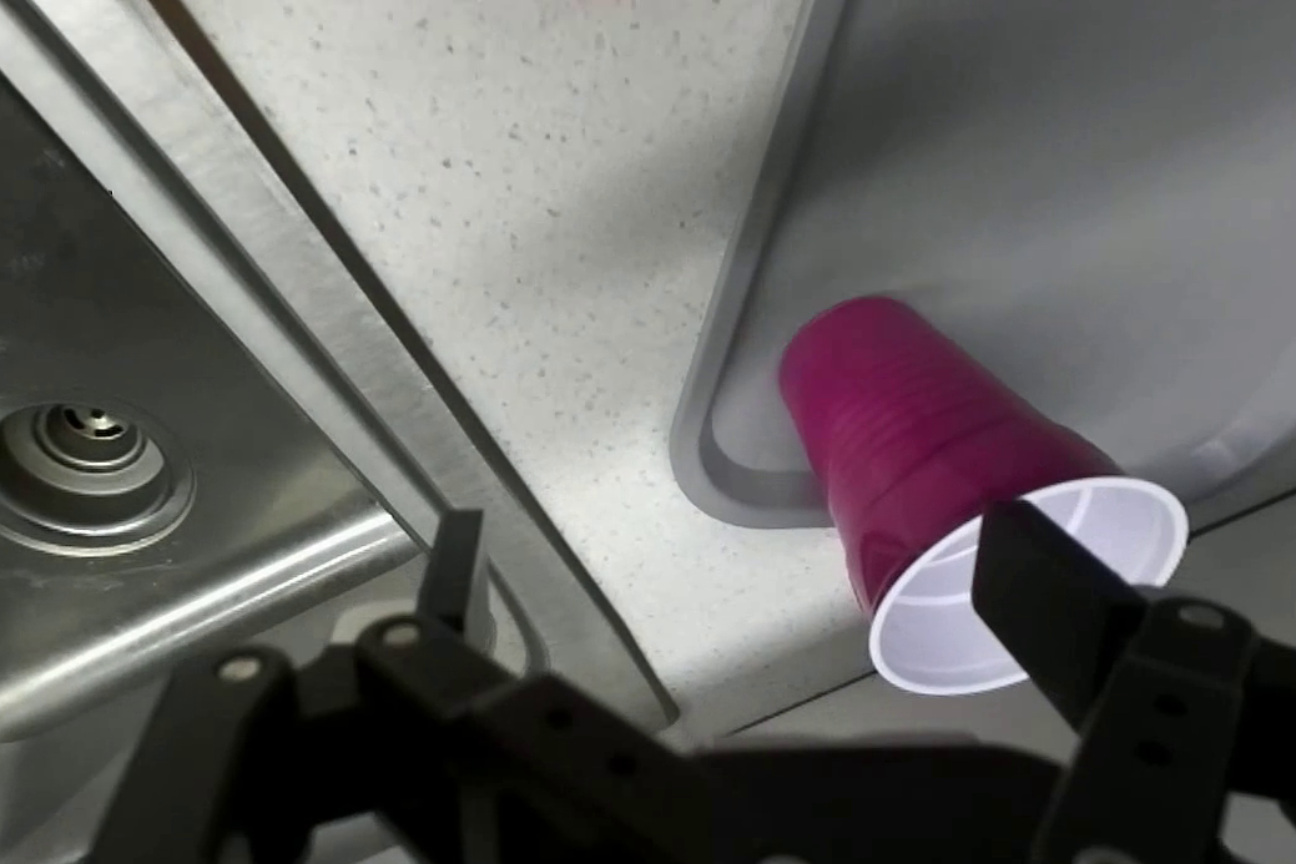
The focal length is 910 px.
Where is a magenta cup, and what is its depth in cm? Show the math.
Pixel: (927, 440)
Endpoints: (870, 614), (1022, 400)
Size in pixels = sqrt((1022 - 870)**2 + (614 - 400)**2) = 262 px
Physical size ~ 8.0 cm
Distance from the camera = focal length * physical size / size in pixels = 910 * 8.0 / 262 = 27.8 cm
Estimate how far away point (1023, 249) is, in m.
0.331
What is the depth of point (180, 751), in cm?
9.3
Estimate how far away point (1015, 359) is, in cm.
36.6
